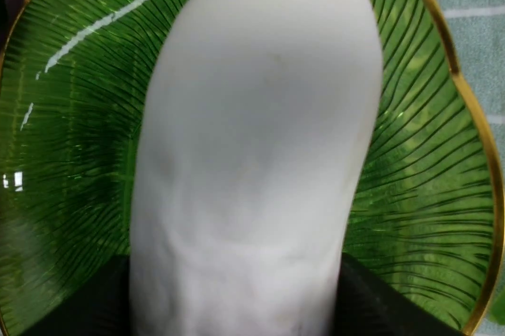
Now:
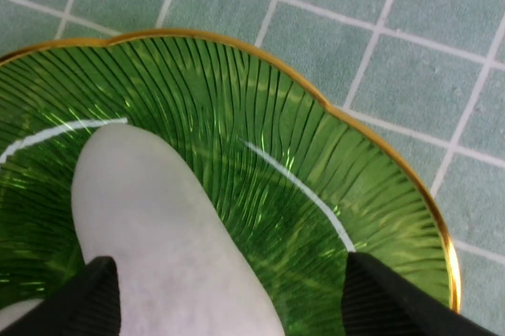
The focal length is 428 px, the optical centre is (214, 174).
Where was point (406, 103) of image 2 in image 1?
out of view
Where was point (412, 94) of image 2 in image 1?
out of view
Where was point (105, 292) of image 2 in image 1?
on the gripper
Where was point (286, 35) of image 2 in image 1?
out of view
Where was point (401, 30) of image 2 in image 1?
out of view
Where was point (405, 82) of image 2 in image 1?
out of view
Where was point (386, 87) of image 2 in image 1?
out of view
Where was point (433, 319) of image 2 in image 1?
on the gripper
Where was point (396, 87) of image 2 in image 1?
out of view
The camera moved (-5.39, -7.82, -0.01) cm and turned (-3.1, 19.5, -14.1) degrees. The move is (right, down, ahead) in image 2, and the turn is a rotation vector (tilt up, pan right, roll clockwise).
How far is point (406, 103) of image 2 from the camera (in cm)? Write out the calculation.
Match in image 1: out of view, so can't triangulate
Depth ≈ 18.8 cm
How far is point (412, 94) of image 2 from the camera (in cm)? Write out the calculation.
Match in image 1: out of view, so can't triangulate
Depth ≈ 18.7 cm
